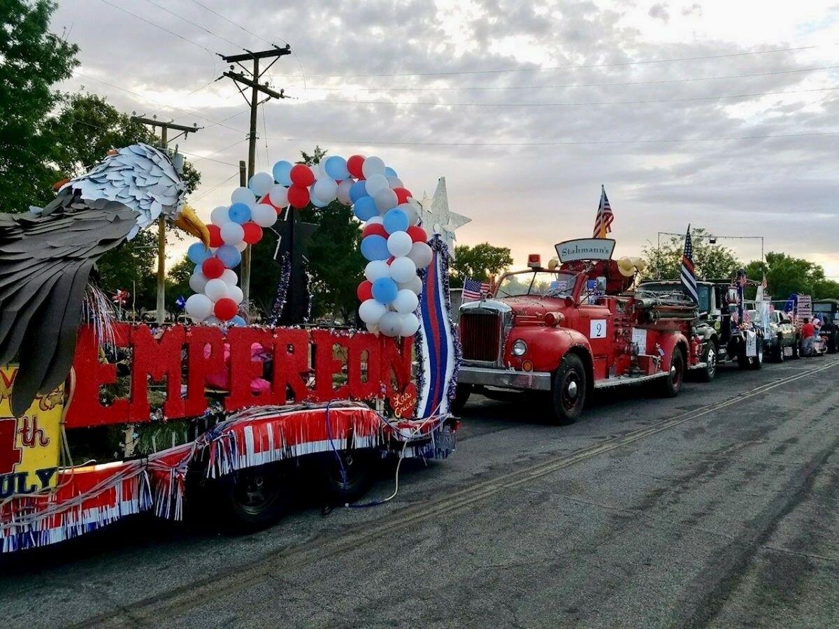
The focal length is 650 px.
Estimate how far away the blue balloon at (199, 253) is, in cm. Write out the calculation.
Opposite edges: (191, 244), (209, 257)
True size: about 21.5 cm
Size in the image = sqrt((209 - 191)^2 + (257 - 244)^2) = 22 px
Depth = focal length * true size / size in the image = 650 * 21.5 / 22 = 635.2 cm
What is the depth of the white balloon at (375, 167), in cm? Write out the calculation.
Opposite edges: (362, 167), (385, 167)
True size: about 20.9 cm
Size in the image = 385 - 362 = 23 px
Depth = focal length * true size / size in the image = 650 * 20.9 / 23 = 590.7 cm
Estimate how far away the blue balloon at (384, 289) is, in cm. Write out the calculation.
Opposite edges: (384, 277), (384, 304)
True size: about 23.6 cm
Size in the image = 304 - 277 = 27 px
Depth = focal length * true size / size in the image = 650 * 23.6 / 27 = 568.1 cm
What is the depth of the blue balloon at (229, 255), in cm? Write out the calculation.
Opposite edges: (221, 246), (237, 265)
True size: about 24.5 cm
Size in the image = sqrt((237 - 221)^2 + (265 - 246)^2) = 25 px
Depth = focal length * true size / size in the image = 650 * 24.5 / 25 = 637.0 cm
